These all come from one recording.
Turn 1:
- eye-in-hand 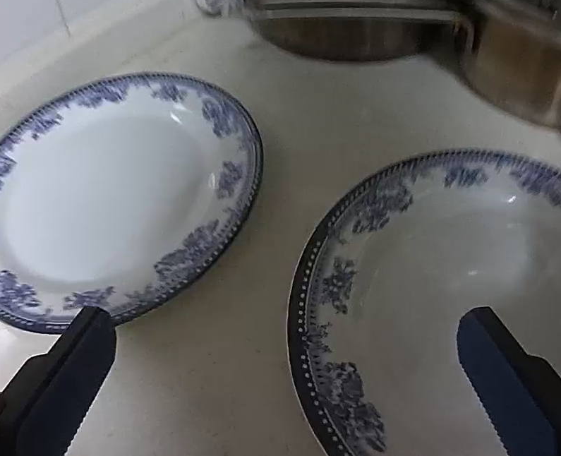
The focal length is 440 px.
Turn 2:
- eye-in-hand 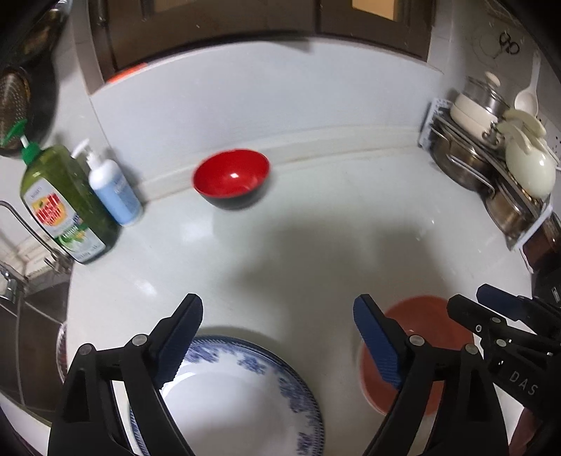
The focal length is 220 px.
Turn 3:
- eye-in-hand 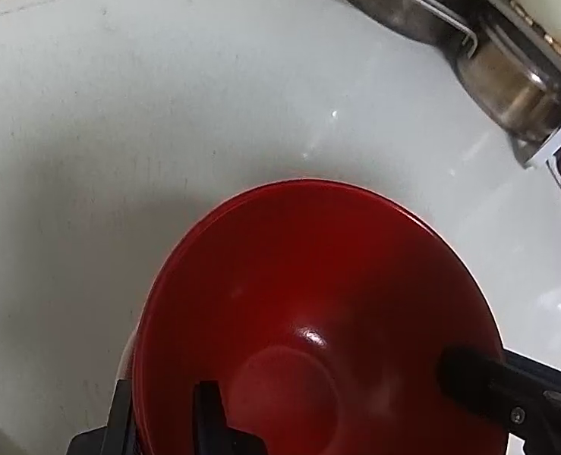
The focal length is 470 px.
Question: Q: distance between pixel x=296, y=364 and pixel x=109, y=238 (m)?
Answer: 0.137 metres

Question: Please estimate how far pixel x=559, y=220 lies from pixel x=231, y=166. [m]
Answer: 0.379 metres

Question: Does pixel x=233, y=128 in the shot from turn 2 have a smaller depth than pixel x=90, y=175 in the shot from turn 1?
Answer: no

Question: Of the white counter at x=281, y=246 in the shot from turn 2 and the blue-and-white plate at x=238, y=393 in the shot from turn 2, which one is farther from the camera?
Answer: the white counter

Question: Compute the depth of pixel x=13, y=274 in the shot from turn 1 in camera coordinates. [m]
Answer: 0.224 metres

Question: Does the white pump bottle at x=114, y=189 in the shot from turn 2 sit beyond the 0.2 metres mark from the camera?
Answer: yes

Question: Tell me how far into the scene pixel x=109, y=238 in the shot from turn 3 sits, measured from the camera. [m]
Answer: 0.245 metres

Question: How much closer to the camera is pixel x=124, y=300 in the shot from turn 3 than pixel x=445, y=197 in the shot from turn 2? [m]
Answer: 0.133 metres

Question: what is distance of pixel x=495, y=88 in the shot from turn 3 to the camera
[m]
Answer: 0.473 metres

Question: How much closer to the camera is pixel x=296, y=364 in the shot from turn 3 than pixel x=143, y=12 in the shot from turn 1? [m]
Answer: 0.181 metres

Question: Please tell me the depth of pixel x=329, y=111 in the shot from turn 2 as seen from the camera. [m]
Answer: 0.362 metres

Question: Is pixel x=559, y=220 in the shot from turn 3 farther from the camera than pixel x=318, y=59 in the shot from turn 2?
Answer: yes

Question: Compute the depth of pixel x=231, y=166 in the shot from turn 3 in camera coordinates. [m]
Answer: 0.304 metres

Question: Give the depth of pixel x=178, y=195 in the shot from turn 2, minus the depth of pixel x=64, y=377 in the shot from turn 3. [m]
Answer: 0.179 metres

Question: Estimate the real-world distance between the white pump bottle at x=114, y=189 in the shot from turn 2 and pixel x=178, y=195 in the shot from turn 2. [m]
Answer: 0.132 metres

